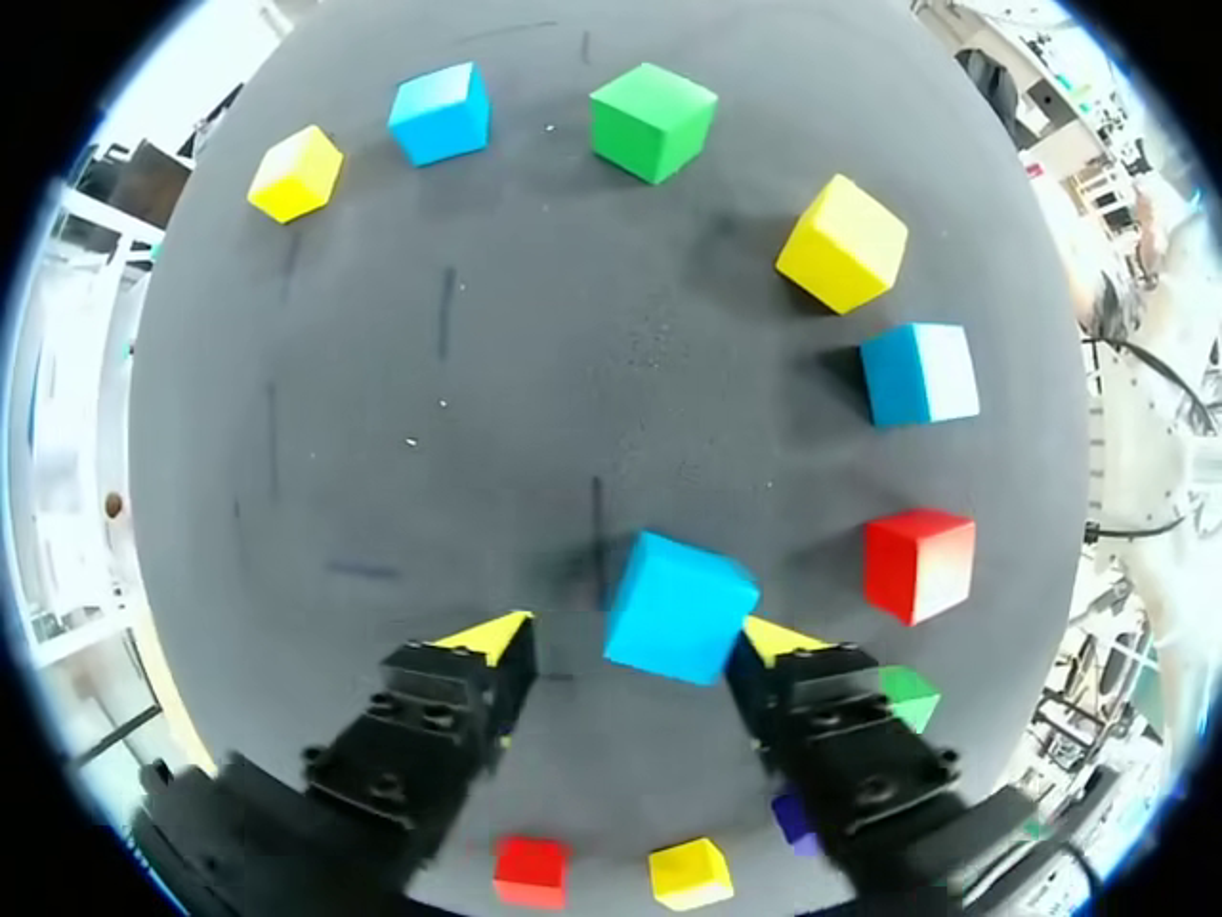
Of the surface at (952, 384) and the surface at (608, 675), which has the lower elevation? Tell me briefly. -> It's the surface at (608, 675).
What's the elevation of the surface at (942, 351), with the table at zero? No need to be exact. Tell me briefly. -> Its height is 3 centimeters.
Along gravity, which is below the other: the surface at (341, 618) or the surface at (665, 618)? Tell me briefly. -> It's the surface at (341, 618).
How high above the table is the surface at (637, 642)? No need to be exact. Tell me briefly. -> Its height is 3 centimeters.
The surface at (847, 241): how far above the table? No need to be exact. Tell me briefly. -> It's 3 centimeters up.
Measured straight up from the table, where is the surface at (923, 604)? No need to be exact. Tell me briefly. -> It's 3 centimeters up.
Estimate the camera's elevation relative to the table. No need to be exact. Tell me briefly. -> The camera is at 12 centimeters.
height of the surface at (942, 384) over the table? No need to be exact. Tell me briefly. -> Its height is 3 centimeters.
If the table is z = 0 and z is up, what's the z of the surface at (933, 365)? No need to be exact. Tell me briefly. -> Its height is 3 centimeters.
